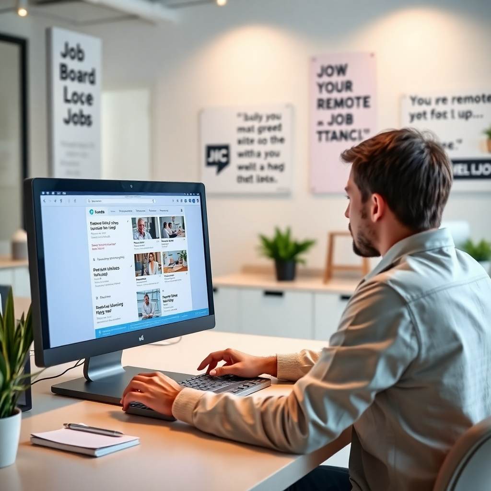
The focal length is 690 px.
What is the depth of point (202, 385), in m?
1.498
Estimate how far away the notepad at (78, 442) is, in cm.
118.8
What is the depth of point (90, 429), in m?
1.237
